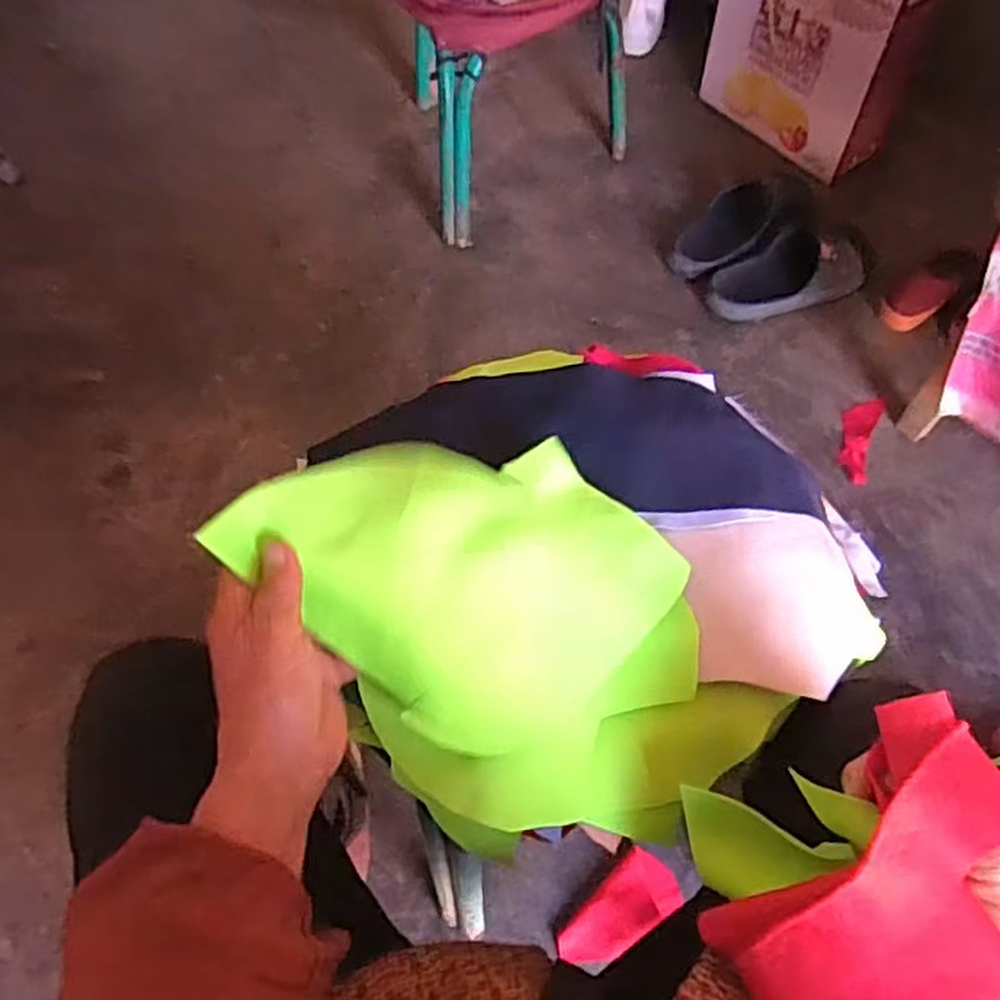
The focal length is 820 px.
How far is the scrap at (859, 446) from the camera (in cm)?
106.3
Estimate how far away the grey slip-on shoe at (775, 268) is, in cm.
115.5
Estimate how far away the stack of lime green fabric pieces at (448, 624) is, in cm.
43.9
